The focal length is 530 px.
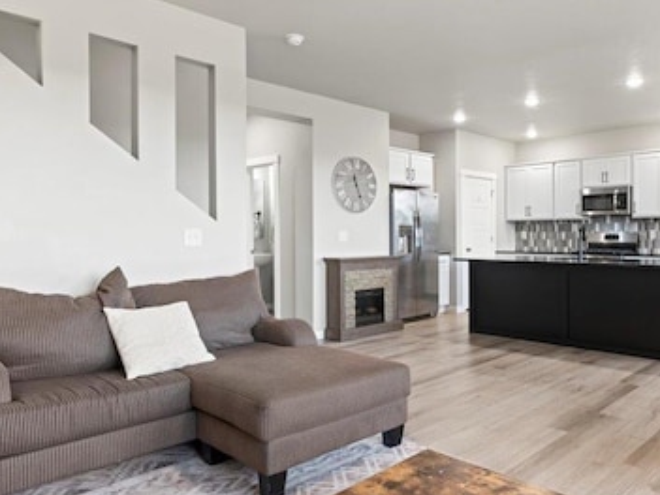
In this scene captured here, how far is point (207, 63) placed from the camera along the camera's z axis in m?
4.28

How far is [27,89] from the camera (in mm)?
3590

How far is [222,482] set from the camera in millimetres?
2811

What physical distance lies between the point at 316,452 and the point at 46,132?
255 cm

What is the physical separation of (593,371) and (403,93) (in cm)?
359

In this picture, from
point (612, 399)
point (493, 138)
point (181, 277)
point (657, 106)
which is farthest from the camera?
point (493, 138)

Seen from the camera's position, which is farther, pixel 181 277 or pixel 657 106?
pixel 657 106

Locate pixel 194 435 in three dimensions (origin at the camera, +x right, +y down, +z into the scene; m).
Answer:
(-0.67, 0.98, 3.01)

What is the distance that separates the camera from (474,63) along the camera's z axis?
4801 millimetres

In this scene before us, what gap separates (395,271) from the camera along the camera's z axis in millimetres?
6649

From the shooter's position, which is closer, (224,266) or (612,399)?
(612,399)

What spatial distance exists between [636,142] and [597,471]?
6.40 meters

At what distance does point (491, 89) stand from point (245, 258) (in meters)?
3.27

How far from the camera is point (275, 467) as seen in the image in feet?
8.36

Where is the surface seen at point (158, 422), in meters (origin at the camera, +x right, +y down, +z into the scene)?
(-0.82, 0.87, 2.92)

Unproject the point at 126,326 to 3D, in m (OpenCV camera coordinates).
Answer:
(-1.07, 0.43, 3.24)

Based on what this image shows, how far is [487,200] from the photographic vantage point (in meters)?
8.56

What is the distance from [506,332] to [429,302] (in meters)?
1.67

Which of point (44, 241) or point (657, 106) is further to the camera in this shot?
point (657, 106)

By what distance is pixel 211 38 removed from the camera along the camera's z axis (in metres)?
4.28

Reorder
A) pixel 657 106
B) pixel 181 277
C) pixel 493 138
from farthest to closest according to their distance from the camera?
1. pixel 493 138
2. pixel 657 106
3. pixel 181 277

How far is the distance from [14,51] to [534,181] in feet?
22.4

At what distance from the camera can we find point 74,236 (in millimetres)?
3727
